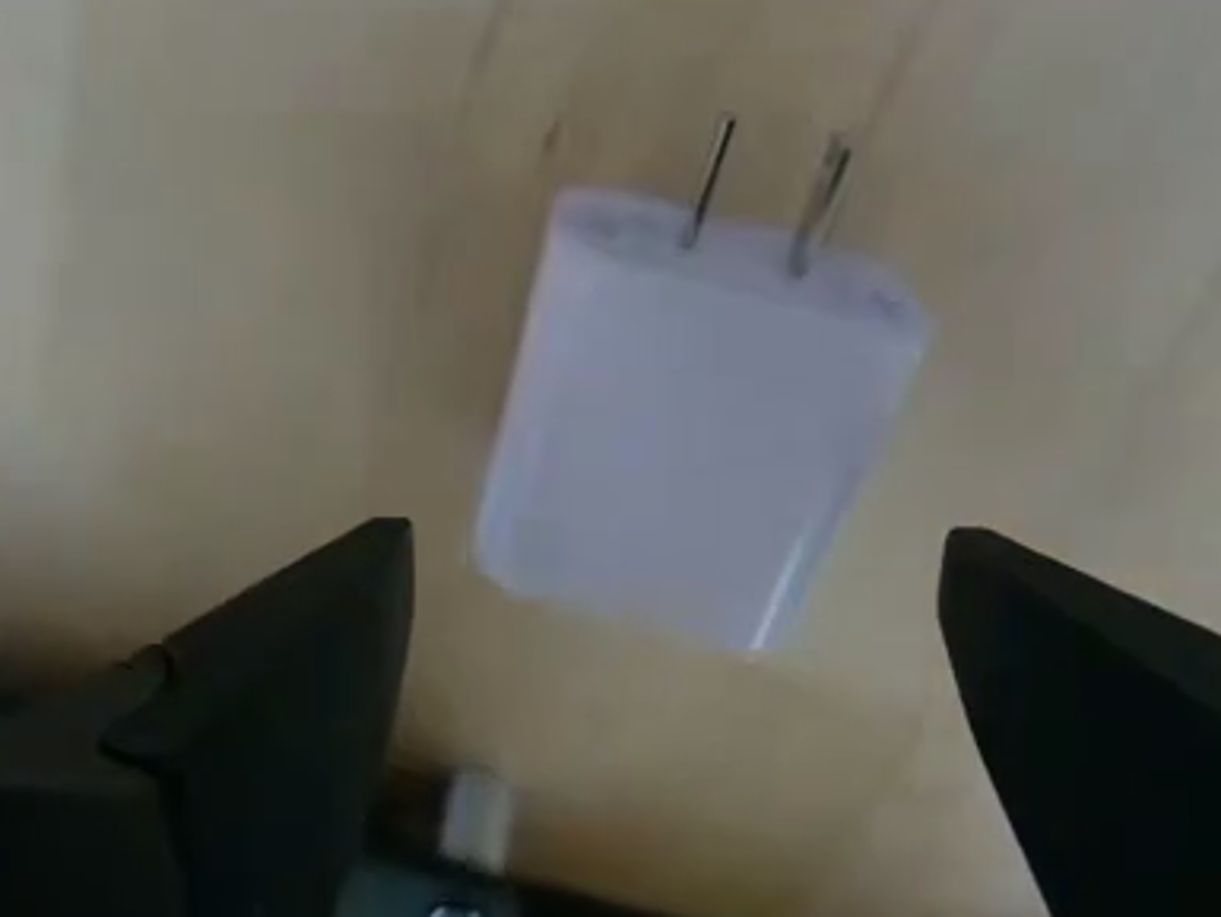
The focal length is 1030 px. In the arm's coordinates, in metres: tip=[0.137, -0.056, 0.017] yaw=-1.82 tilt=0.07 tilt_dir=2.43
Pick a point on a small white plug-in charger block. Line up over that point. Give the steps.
Small white plug-in charger block: pixel (699, 420)
Where the gripper would land: (669, 541)
Error right in the picture ≈ 0.002 m
Error up in the picture ≈ 0.015 m
Picture right, in the arm's axes = (cos(yaw), sin(yaw)) = (cos(-1.82), sin(-1.82)) = (-0.247, -0.969)
Picture up, in the arm's axes = (-sin(yaw), cos(yaw)) = (0.969, -0.247)
Move = error right × picture right + error up × picture up = 0.002 × (-0.247, -0.969) + 0.015 × (0.969, -0.247) = (0.014, -0.006) m
Goal = tip + move = (0.137, -0.056) + (0.014, -0.006) = (0.151, -0.062) m
Length of the move = √(0.014² + (-0.006)²) = 0.015 m
Lined up before the move (within 0.02 m)? 0.015 < 0.02, so yes
